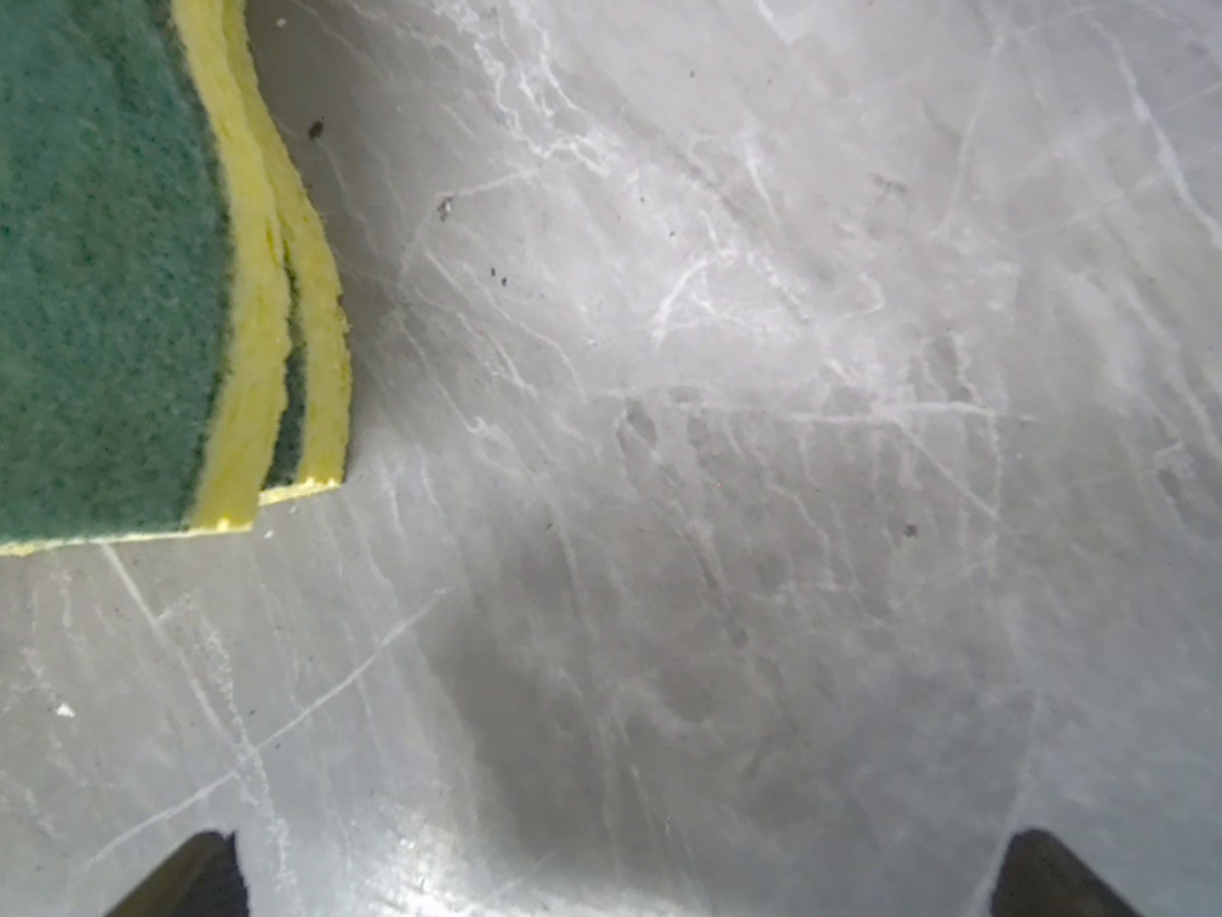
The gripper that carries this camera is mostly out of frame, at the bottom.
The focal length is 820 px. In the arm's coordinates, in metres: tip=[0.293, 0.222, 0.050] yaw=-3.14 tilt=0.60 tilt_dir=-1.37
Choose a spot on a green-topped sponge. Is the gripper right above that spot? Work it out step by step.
Green-topped sponge: at (23, 323)
Where the gripper would land: (653, 772)
Gap right in the image ≈ -0.069 m
Gap up in the image ≈ 0.059 m
Image right, in the arm's axes = (cos(yaw), sin(yaw)) = (cos(-3.14), sin(-3.14)) = (-1.000, -0.002)
Image up, in the arm's axes = (-sin(yaw), cos(yaw)) = (0.002, -1.000)
Move = gap right × image right + gap up × image up = -0.069 × (-1.000, -0.002) + 0.059 × (0.002, -1.000) = (0.069, -0.059) m
Target = tip + move = (0.293, 0.222) + (0.069, -0.059) = (0.362, 0.163) m
Length of the move = √(0.069² + (-0.059)²) = 0.091 m
Lined up (within 0.02 m)? 0.091 ≥ 0.02, so no
